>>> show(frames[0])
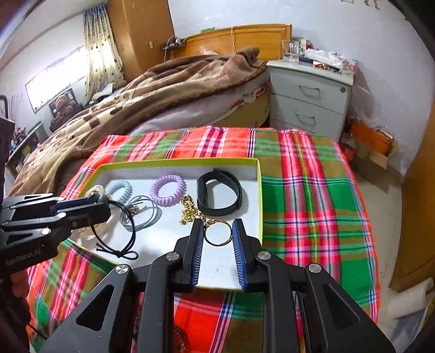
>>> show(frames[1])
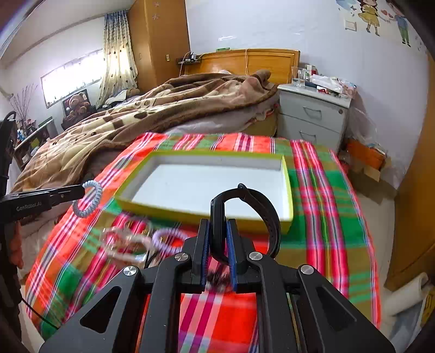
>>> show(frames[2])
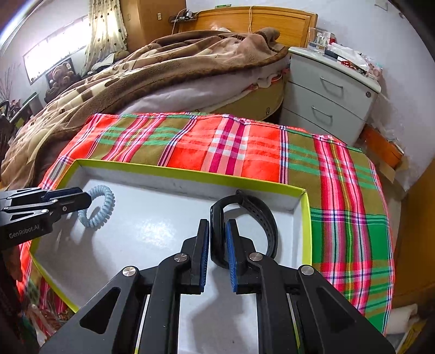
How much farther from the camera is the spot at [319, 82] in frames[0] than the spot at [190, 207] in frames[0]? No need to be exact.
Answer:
30 centimetres.
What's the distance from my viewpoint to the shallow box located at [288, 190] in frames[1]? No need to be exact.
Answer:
23 centimetres.
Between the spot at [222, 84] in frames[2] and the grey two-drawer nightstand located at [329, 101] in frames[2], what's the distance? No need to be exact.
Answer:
44 centimetres.
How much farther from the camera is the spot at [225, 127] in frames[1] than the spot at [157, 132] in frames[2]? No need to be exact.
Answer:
46 centimetres.
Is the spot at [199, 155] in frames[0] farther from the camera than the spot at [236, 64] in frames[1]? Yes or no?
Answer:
No.
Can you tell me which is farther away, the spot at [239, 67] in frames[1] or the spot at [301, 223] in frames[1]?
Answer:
The spot at [239, 67] in frames[1].
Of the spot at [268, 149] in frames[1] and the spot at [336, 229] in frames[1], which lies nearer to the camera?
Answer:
The spot at [336, 229] in frames[1].
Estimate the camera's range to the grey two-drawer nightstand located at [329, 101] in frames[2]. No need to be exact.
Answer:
50 centimetres.
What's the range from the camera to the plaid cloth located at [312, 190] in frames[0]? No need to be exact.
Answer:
19 centimetres.
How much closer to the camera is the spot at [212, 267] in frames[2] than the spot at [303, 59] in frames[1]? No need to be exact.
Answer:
76 centimetres.
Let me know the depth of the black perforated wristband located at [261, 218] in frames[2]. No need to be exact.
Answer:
14 centimetres.
